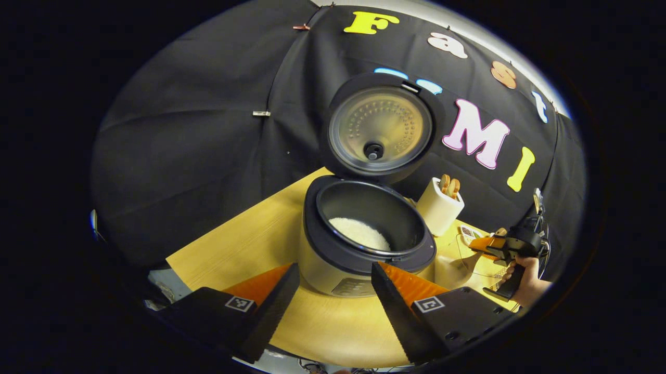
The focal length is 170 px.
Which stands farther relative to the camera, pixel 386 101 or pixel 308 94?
pixel 308 94

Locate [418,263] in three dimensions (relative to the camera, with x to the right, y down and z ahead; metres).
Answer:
(0.120, 0.119, 0.193)

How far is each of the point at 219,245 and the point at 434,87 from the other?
999 millimetres

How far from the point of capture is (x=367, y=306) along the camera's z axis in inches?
9.28

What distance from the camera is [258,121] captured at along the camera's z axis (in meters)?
0.719

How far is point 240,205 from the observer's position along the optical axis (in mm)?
842

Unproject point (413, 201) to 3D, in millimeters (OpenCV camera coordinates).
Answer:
(368, 60, 699)

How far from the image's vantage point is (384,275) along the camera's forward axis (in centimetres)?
11.3

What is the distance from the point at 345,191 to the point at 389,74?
0.887 ft

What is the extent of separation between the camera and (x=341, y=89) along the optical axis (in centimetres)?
21.3

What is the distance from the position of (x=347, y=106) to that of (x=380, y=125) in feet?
0.257

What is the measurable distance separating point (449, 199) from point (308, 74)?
0.890 meters

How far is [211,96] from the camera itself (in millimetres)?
416

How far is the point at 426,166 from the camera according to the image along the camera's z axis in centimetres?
68.6

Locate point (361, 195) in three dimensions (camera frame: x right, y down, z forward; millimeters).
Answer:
(61, 12, 360)

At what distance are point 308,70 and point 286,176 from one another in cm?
69.2

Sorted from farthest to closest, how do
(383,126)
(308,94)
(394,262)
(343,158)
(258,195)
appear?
1. (258,195)
2. (308,94)
3. (343,158)
4. (383,126)
5. (394,262)

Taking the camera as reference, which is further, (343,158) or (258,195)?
(258,195)

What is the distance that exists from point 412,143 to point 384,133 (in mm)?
68

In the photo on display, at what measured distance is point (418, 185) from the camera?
73.1 centimetres

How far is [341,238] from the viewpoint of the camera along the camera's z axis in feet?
0.642

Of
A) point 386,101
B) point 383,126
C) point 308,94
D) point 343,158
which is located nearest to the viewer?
point 386,101
